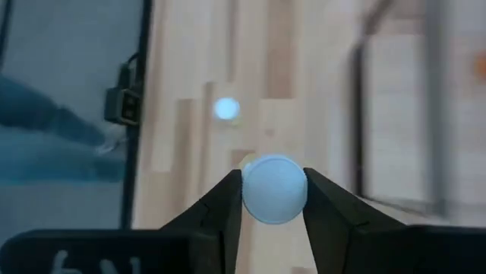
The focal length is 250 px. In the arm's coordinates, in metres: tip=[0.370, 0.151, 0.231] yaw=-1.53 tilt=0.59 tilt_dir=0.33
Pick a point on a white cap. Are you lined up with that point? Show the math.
White cap: at (274, 191)
Where the gripper would land: (270, 180)
Error right in the picture ≈ 0.003 m
Error up in the picture ≈ -0.004 m
Picture right, in the arm's axes = (cos(yaw), sin(yaw)) = (cos(-1.53), sin(-1.53)) = (0.041, -0.999)
Picture up, in the arm's axes = (-sin(yaw), cos(yaw)) = (0.999, 0.041)
Move = error right × picture right + error up × picture up = 0.003 × (0.041, -0.999) + (-0.004) × (0.999, 0.041) = (-0.004, -0.003) m
Target = tip + move = (0.370, 0.151) + (-0.004, -0.003) = (0.366, 0.148) m
Distance to move = √((-0.004)² + (-0.003)²) = 0.005 m
Lined up (within 0.02 m)? 0.005 < 0.02, so yes
